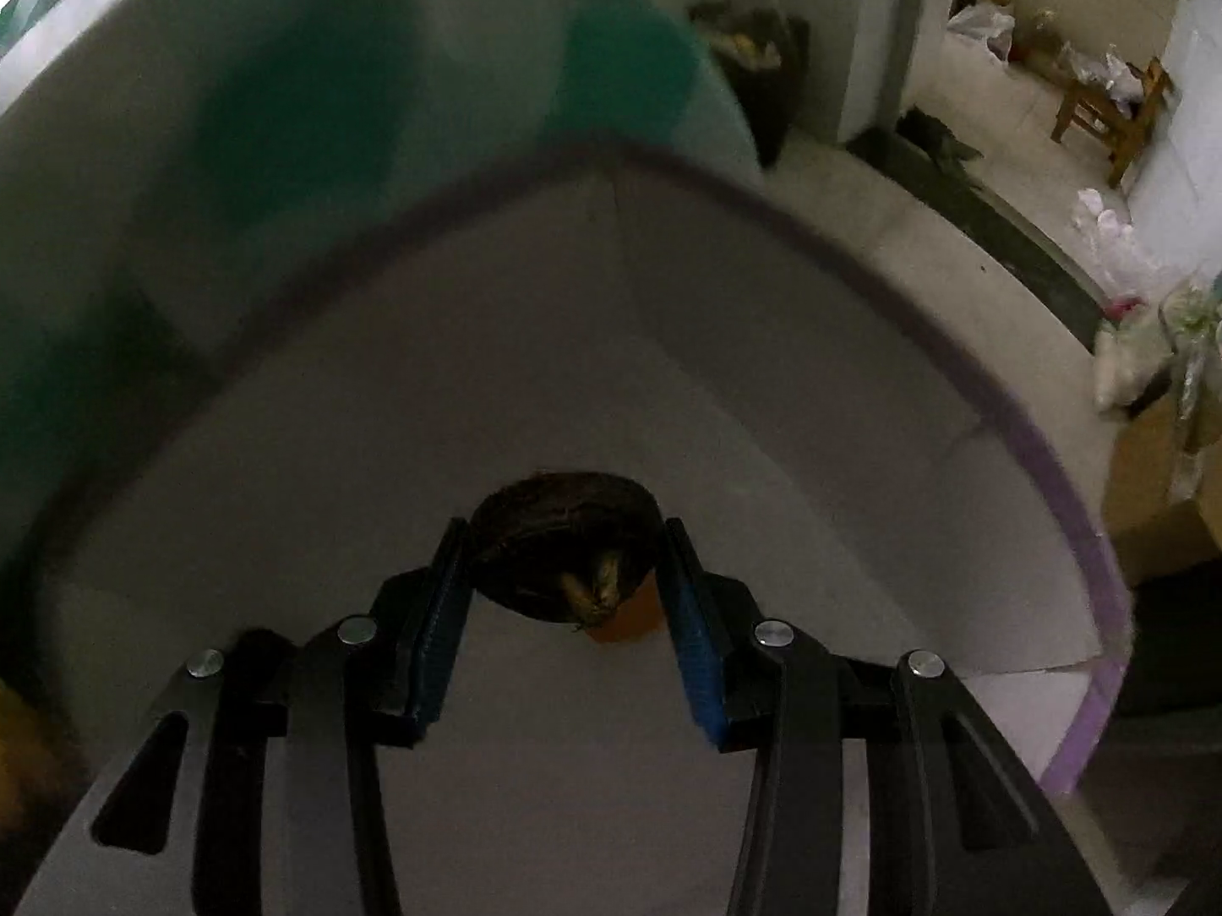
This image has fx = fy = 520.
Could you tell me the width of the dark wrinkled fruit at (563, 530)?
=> The physical width of the dark wrinkled fruit at (563, 530) comes out to 4.0 centimeters.
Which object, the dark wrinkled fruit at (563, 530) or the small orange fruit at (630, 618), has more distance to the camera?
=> Between the dark wrinkled fruit at (563, 530) and the small orange fruit at (630, 618), the more distant from the lens is the small orange fruit.
